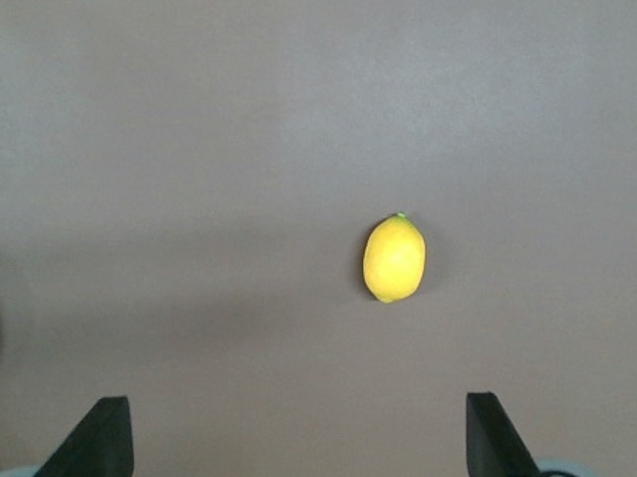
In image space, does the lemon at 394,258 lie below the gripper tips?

no

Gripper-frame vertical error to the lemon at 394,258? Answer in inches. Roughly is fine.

down: 2 in

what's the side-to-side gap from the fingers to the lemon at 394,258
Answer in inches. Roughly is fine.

right: 3 in

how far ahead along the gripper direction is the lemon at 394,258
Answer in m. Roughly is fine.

0.41 m

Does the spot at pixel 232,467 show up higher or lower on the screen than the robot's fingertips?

lower

